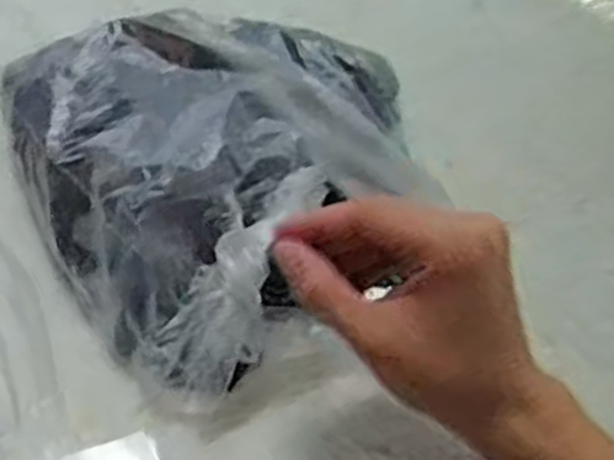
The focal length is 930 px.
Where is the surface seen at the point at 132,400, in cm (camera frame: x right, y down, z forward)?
(-9.4, 9.2, 49.3)

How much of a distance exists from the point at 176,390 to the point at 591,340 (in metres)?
0.230

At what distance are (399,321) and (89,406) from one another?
185 mm

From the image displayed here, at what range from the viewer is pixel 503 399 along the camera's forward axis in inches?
16.21

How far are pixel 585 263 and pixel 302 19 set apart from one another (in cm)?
27.4

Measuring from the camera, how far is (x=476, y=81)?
0.787 metres

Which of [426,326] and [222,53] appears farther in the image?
[222,53]

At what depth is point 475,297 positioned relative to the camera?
0.405 m

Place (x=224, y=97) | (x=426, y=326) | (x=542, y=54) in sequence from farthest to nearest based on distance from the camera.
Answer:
(x=542, y=54) → (x=224, y=97) → (x=426, y=326)

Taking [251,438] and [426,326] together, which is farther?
[251,438]

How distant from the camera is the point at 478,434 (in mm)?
418

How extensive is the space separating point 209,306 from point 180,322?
0.019 meters

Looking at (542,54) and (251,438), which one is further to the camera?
(542,54)

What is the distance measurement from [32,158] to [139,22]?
12.2cm

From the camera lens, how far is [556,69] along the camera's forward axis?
740 mm

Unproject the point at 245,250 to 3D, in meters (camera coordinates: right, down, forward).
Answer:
(-0.032, 0.010, 0.469)

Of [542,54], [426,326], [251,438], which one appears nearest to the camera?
[426,326]

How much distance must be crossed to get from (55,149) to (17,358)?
166mm

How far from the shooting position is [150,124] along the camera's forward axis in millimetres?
526

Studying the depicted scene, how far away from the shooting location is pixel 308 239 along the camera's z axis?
0.420 meters

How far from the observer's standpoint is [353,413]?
1.623 ft

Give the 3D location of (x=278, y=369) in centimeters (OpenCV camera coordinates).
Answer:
(-1.6, 7.4, 49.8)

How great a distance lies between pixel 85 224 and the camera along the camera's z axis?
525mm
